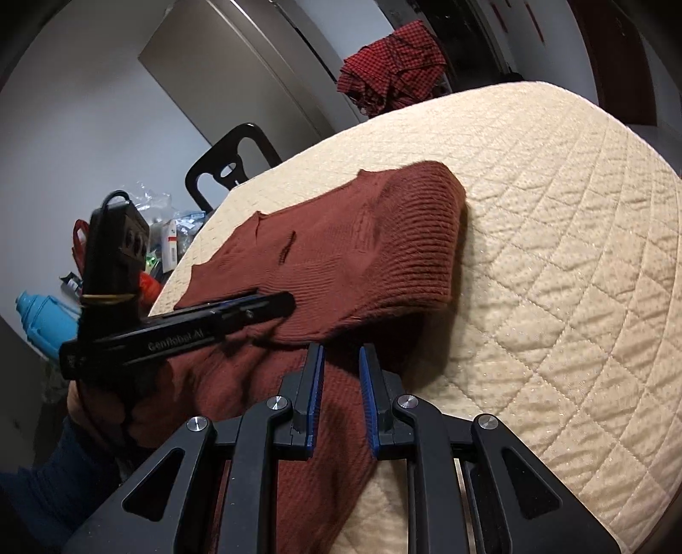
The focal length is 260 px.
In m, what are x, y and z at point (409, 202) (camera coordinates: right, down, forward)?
(0.034, -0.041, 0.121)

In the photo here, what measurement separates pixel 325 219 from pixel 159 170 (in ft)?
3.760

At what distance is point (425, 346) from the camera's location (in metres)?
0.135

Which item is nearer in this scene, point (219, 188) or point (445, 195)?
point (445, 195)

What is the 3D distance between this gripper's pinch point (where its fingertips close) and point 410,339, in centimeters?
3.9

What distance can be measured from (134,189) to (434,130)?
72.5cm

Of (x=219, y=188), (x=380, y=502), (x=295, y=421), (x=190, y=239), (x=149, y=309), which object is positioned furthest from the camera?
(x=219, y=188)

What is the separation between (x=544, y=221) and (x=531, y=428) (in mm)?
131

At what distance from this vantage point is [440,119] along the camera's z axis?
12.49 inches

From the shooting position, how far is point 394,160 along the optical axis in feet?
0.973

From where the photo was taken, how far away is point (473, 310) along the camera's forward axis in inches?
5.16

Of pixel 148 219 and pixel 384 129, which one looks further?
pixel 148 219

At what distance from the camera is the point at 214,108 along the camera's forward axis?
0.950m

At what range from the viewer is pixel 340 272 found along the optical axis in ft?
0.598

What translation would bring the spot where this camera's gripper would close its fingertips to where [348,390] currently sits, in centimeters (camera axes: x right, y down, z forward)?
(0.4, 1.8, 0.2)

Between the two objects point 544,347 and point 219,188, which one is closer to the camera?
point 544,347

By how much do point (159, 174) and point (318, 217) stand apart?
113.0 cm

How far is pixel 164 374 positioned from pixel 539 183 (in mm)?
316

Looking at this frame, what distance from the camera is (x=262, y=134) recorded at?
743 millimetres

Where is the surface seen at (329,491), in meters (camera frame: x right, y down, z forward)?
(-0.005, 0.102, 0.102)

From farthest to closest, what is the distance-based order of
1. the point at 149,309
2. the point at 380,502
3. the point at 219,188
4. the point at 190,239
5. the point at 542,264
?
1. the point at 219,188
2. the point at 190,239
3. the point at 149,309
4. the point at 542,264
5. the point at 380,502

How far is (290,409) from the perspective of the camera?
75 mm

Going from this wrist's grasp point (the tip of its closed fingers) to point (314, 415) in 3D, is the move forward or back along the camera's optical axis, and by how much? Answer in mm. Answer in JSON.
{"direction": "back", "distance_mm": 55}

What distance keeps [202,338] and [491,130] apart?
1.148 ft

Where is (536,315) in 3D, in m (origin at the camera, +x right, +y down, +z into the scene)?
(0.101, 0.015, 0.107)

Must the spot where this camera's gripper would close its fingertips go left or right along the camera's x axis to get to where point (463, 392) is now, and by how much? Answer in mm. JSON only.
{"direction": "right", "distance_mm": 58}

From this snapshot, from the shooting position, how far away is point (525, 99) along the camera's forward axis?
242 millimetres
